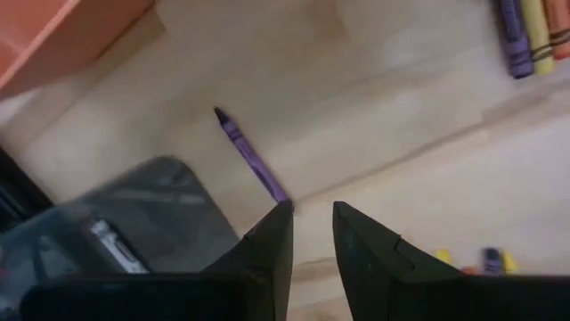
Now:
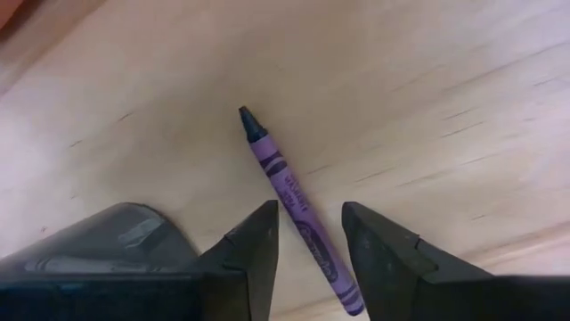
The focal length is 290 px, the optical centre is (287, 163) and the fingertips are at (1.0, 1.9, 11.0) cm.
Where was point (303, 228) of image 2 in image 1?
[255, 170]
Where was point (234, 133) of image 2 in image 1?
[214, 118]
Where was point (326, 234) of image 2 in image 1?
[270, 174]
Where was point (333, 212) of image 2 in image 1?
[273, 161]
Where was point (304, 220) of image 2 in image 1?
[255, 165]
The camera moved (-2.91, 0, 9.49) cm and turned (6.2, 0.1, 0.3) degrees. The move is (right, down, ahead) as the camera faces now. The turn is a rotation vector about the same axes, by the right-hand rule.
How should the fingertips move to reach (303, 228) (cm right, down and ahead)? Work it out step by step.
Same point in image 1: (255, 170)
Lens distortion: small
Without the rotation = (255, 170) rotated by (-6.2, -0.1, -0.3) degrees = (254, 202)
Disparity in x = 254 - 303 = -49 px
Pixels from centre = 254 - 287 = -33 px
Depth = (focal length * move right - pixels from centre * move ahead) / disparity = (290 * (-2.91) - (-33) * 9.49) / (-49) = (-843.9 - (-313.17)) / (-49) = -530.73 / (-49) = 10.8 cm
Right of the camera = (x - centre x) * depth / focal length = (303 - 287) * 10.8 / 290 = 0.6 cm
Down from the camera = (y - centre y) * depth / focal length = (228 - 163) * 10.8 / 290 = 2.4 cm
Offset = (right, down, depth) - fingertips = (0.6, 2.4, 10.8) - (1.0, 1.9, 11.0) = (-0.4, 0.5, -0.2) cm
Is that point where the fingertips would close? yes
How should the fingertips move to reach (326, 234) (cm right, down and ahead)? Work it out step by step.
Same point in image 1: (270, 174)
Lens distortion: small
Without the rotation = (270, 174) rotated by (-6.2, -0.1, -0.3) degrees = (269, 206)
Disparity in x = 269 - 326 = -57 px
Pixels from centre = 269 - 287 = -18 px
Depth = (focal length * move right - pixels from centre * move ahead) / disparity = (290 * (-2.91) - (-18) * 9.49) / (-57) = (-843.9 - (-170.82)) / (-57) = -673.08 / (-57) = 11.8 cm
Right of the camera = (x - centre x) * depth / focal length = (326 - 287) * 11.8 / 290 = 1.6 cm
Down from the camera = (y - centre y) * depth / focal length = (234 - 163) * 11.8 / 290 = 2.9 cm
Offset = (right, down, depth) - fingertips = (1.6, 2.9, 11.8) - (1.0, 1.9, 11.0) = (0.6, 1.0, 0.8) cm
Is that point where the fingertips would close? maybe
